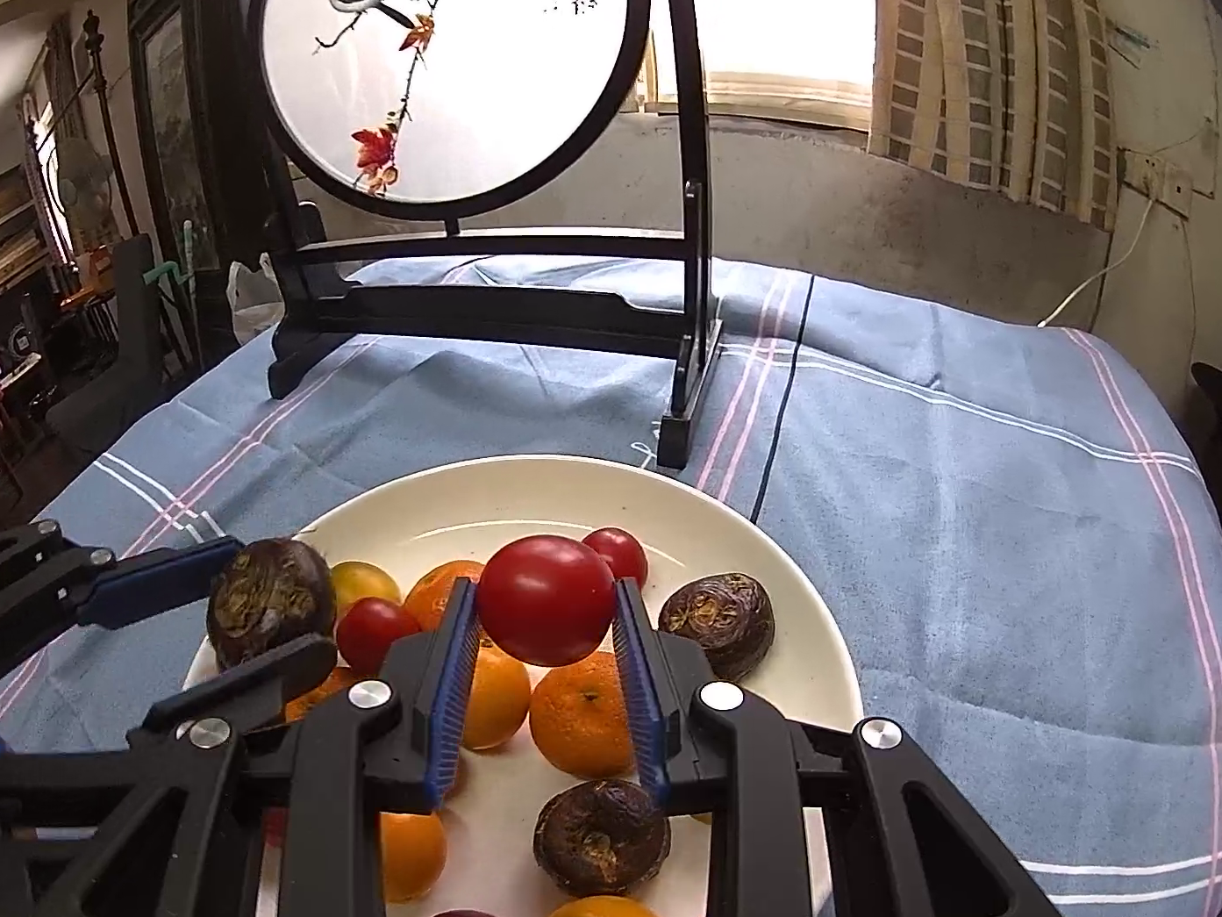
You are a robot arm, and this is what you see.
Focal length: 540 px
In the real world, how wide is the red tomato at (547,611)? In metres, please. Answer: 0.029 metres
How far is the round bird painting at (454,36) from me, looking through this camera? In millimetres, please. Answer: 257 millimetres
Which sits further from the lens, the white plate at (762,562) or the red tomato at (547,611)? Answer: The white plate
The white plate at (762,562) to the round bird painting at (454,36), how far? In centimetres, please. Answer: 33.9 centimetres
